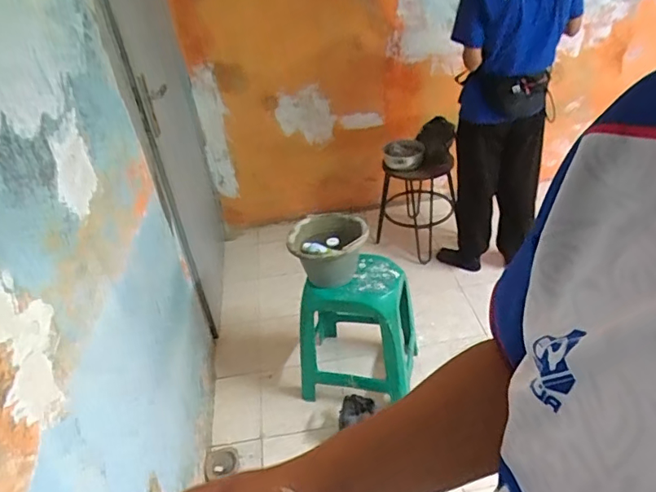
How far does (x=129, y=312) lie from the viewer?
1337 millimetres

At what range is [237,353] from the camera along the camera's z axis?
211.5 cm

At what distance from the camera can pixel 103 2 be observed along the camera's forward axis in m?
1.26

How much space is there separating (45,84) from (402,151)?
1683mm

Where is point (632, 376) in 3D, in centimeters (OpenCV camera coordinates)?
(12.1, 5.2, 20.4)

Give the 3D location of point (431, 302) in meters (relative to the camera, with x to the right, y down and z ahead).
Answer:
(0.445, 0.244, 2.206)

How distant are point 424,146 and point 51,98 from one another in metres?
1.71

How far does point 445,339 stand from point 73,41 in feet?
5.61

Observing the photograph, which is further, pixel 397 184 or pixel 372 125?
pixel 372 125

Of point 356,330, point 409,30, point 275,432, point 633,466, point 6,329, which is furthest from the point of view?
point 409,30

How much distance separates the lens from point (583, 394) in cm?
22.7

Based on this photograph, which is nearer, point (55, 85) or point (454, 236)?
point (55, 85)

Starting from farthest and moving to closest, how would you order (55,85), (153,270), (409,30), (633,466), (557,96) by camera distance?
(557,96) → (409,30) → (153,270) → (55,85) → (633,466)

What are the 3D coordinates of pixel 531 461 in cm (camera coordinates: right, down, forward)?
(10.3, 10.9, 25.9)

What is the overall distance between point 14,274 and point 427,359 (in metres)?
1.63

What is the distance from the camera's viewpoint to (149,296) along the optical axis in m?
1.55

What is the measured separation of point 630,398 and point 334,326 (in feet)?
6.23

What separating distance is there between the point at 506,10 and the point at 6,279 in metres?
1.60

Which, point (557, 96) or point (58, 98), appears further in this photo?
point (557, 96)

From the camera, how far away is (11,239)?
2.673ft

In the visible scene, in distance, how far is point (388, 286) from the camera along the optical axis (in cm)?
164.8

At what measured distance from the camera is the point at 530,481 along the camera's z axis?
262 millimetres

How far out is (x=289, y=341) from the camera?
2.23 metres
